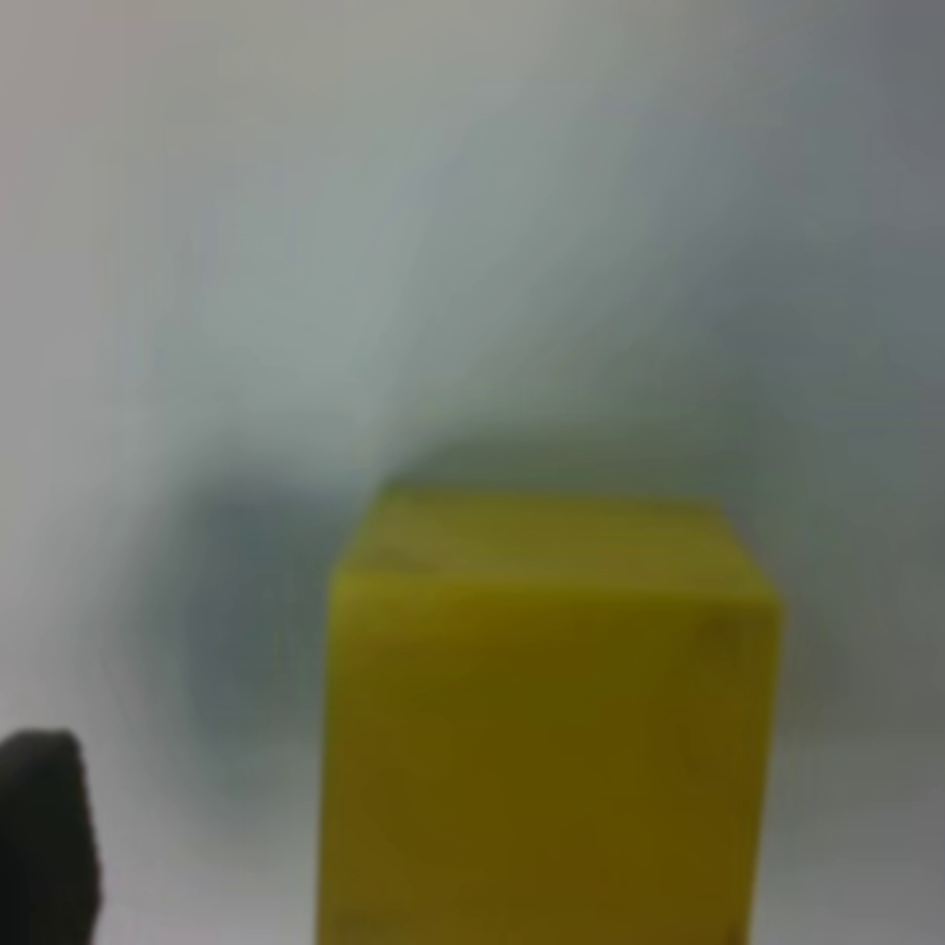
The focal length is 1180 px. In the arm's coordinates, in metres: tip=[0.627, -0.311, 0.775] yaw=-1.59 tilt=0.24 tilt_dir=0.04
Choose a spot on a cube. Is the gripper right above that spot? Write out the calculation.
Cube: at (548, 719)
Going straight down, the gripper lands at: (512, 784)
Error right in the picture ≈ 0.003 m
Error up in the picture ≈ 0.009 m
Picture right, in the arm's axes = (cos(yaw), sin(yaw)) = (cos(-1.59), sin(-1.59)) = (-0.019, -1.000)
Picture up, in the arm's axes = (-sin(yaw), cos(yaw)) = (1.000, -0.019)
Move = error right · picture right + error up · picture up = 0.003 · (-0.019, -1.000) + 0.009 · (1.000, -0.019) = (0.009, -0.003) m
Target = tip + move = (0.627, -0.311) + (0.009, -0.003) = (0.636, -0.314) m
Distance to move = √(0.009² + (-0.003)²) = 0.009 m
Lined up (within 0.02 m)? 0.009 < 0.02, so yes
